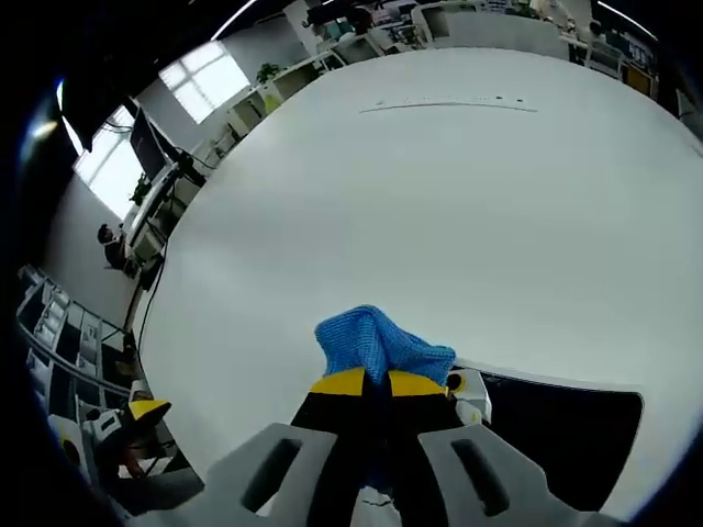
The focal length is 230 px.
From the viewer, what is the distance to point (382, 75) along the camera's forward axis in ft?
1.503

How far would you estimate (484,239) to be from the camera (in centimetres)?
15.7

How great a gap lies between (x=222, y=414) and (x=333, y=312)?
15.8 centimetres

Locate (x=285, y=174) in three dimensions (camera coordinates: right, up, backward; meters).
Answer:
(-0.120, 0.141, -0.314)

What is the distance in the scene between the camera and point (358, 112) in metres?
0.349

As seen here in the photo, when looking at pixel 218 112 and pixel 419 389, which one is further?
pixel 218 112

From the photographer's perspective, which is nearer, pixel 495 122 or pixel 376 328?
pixel 376 328

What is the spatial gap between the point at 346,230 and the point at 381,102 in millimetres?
302

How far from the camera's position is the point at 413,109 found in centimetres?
29.5

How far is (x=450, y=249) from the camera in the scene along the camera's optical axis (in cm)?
16.4

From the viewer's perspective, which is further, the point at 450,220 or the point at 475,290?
the point at 450,220

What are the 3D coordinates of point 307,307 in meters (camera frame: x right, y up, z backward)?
(-0.047, -0.033, -0.184)

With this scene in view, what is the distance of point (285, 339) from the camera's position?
0.576ft

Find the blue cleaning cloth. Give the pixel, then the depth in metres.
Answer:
(376, 340), 0.114 metres

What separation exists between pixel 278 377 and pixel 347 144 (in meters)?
0.297

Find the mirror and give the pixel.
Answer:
(571,434)

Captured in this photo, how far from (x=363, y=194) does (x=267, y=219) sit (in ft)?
0.425

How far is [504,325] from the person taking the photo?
0.125 m

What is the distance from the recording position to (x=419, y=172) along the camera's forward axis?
21.5cm
